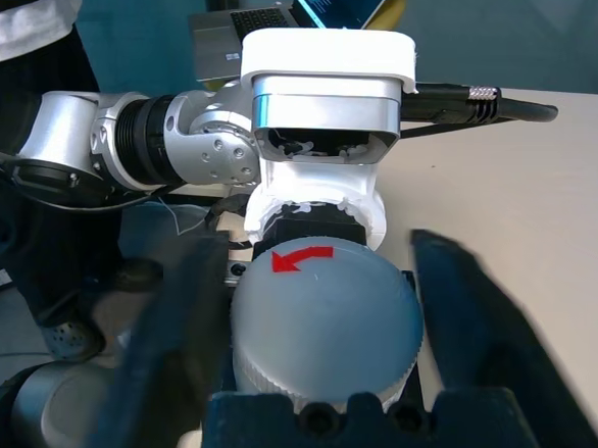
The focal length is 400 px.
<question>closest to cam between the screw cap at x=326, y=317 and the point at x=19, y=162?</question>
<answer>The screw cap at x=326, y=317</answer>
